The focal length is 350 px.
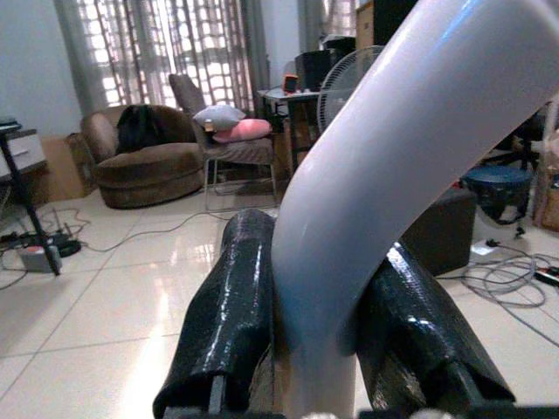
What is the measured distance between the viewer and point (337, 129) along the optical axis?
65 millimetres

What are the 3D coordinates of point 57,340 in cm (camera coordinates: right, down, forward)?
(-68.7, 41.7, 109.3)

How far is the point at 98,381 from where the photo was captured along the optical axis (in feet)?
3.024

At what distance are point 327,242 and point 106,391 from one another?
1.049 metres

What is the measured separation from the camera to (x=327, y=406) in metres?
0.084

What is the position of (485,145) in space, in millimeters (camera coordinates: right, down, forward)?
(38, -11, 65)

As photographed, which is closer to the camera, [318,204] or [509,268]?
[318,204]

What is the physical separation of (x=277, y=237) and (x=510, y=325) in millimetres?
1143

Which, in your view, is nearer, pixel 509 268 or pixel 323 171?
pixel 323 171

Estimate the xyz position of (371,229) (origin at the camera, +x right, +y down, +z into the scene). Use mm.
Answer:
(16, 4, 61)

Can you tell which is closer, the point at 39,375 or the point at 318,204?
the point at 318,204

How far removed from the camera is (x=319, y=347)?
0.234 feet

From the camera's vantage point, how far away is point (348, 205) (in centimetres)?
6.0

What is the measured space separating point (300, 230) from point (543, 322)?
119.5 centimetres

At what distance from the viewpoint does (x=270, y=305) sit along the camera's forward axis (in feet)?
0.205

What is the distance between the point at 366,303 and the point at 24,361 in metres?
1.292

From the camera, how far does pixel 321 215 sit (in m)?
0.062

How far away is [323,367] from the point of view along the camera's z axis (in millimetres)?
75

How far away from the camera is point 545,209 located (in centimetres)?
140.2
